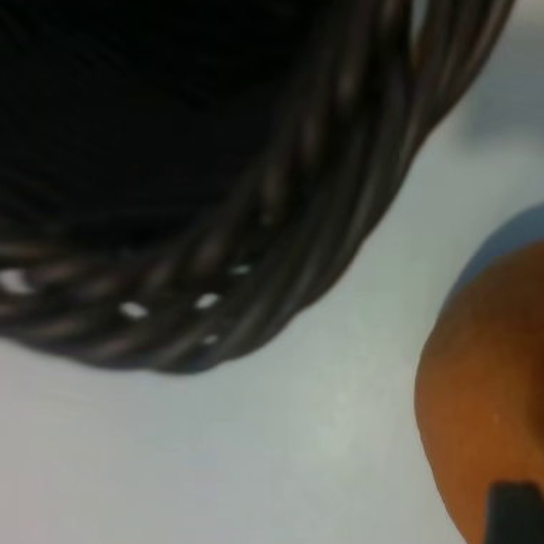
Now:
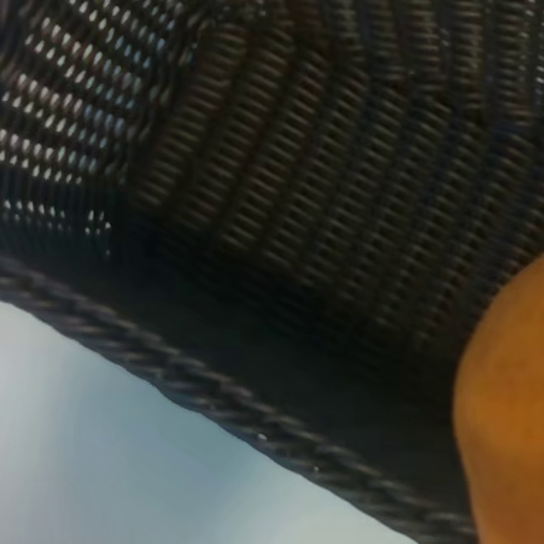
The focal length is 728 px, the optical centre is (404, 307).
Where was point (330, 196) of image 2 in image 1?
out of view
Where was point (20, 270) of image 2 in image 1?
out of view
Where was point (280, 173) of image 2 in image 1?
out of view
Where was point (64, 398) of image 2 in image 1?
out of view
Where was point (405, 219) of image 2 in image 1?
out of view
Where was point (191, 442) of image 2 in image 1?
out of view
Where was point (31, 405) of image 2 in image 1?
out of view
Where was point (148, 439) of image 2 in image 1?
out of view
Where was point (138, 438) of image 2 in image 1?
out of view
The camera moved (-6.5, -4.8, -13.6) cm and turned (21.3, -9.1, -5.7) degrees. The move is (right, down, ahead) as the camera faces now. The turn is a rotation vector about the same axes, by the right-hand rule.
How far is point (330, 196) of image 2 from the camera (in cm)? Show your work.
Match in image 1: out of view, so can't triangulate
Estimated depth ≈ 35.4 cm
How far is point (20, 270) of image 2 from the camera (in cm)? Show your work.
Match in image 1: out of view, so can't triangulate
Estimated depth ≈ 27.1 cm
